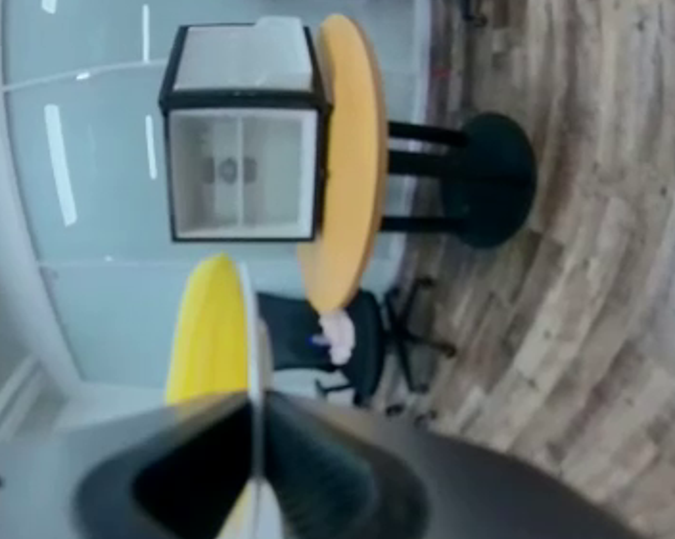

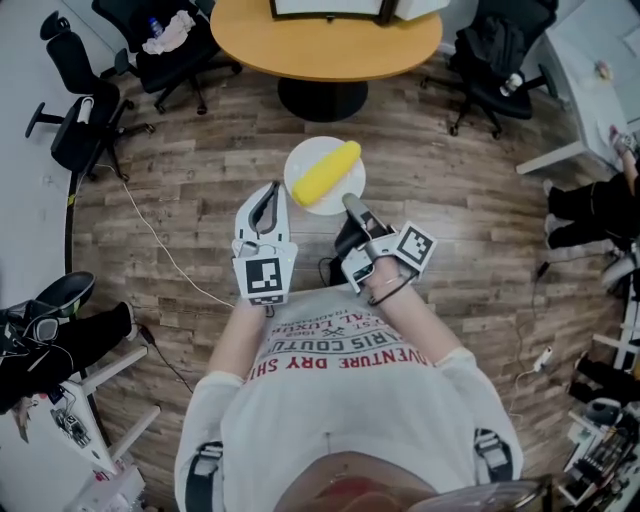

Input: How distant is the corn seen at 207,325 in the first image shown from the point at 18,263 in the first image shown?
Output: 216.1 centimeters.
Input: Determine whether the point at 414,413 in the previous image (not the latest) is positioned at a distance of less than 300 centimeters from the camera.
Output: Yes.
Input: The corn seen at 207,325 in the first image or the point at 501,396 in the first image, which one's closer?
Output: The corn seen at 207,325 in the first image.
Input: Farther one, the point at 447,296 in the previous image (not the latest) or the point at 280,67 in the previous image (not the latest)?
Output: The point at 447,296 in the previous image (not the latest).
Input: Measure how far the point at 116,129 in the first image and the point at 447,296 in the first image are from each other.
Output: 185.4 centimeters.
